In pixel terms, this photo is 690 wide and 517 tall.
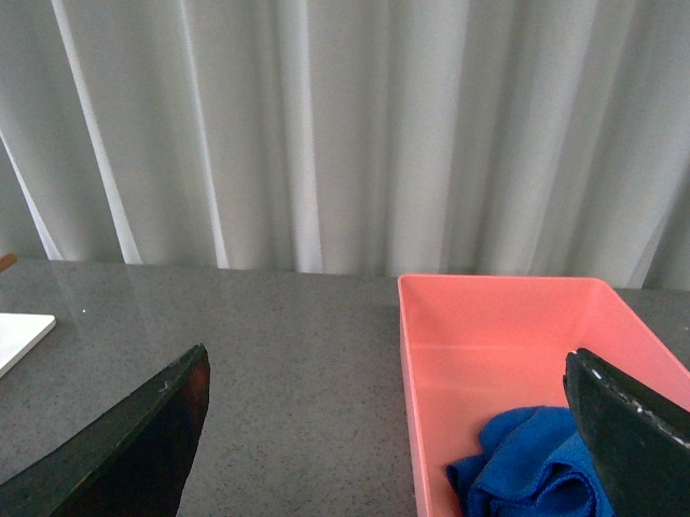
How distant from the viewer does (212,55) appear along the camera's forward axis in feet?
1.830

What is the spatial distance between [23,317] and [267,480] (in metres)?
0.460

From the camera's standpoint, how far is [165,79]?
611mm

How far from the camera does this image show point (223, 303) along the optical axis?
0.649 meters

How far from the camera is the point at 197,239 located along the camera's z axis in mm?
743

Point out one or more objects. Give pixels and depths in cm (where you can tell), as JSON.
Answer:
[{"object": "bin", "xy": [485, 323]}, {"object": "bright blue towel", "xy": [529, 462], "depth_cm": 33.9}]

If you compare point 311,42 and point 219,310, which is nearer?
point 311,42

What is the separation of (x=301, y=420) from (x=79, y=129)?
0.557 meters

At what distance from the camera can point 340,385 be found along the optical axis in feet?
1.629

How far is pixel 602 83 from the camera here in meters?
0.558

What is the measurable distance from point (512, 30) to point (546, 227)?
0.276 metres

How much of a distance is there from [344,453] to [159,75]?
561 millimetres

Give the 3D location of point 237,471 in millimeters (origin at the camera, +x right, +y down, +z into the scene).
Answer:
(-102, 196, 402)

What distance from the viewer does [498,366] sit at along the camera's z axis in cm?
52.4

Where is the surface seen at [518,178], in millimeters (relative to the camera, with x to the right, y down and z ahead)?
(248, -123, 616)

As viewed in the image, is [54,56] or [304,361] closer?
[304,361]

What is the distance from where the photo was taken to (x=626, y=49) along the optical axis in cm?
53.9

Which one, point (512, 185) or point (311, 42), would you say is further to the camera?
point (512, 185)
